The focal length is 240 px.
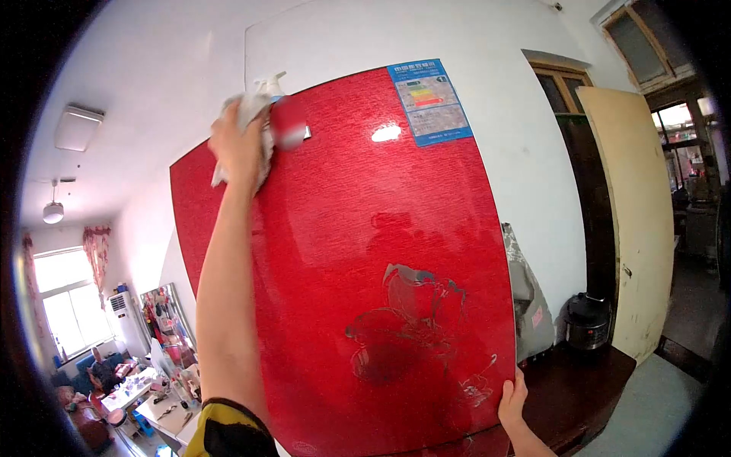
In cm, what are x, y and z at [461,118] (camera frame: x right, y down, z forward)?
(13.4, -19.3, 32.6)

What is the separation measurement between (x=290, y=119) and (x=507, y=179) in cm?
175.6

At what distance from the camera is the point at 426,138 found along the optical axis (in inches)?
13.06

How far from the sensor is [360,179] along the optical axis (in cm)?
34.2

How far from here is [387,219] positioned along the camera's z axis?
345mm

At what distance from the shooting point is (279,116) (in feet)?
1.118

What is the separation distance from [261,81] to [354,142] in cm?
38.8

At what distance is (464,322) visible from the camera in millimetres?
352

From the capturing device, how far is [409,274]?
1.148 ft

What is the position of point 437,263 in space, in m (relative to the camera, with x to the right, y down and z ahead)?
(0.090, 0.037, 0.346)

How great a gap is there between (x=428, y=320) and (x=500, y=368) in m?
0.198

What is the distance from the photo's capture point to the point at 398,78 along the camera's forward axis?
0.322m

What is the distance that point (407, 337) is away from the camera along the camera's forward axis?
35.6 cm

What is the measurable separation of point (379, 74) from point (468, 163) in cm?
21.1

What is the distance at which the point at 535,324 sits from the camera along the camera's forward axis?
1.165 feet

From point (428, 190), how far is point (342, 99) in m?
0.205

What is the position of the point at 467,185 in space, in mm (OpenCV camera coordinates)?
(137, -82, 336)

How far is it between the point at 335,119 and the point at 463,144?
20.6 centimetres
